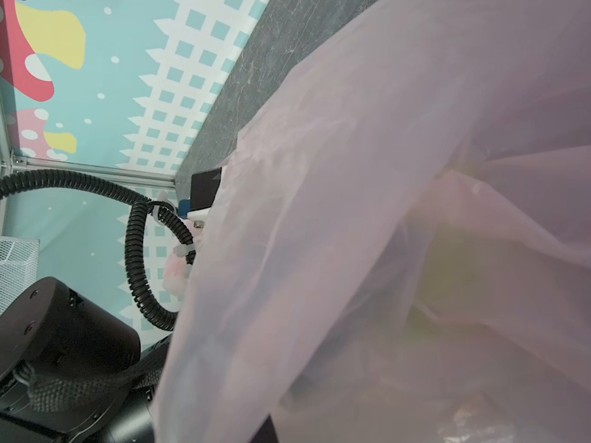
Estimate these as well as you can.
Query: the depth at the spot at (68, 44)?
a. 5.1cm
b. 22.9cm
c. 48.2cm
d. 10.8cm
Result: c
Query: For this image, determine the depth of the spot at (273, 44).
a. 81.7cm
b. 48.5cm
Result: b
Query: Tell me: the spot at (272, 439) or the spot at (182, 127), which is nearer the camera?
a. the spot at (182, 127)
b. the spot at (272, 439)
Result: b
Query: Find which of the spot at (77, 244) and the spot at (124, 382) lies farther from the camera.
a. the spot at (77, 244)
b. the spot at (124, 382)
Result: a
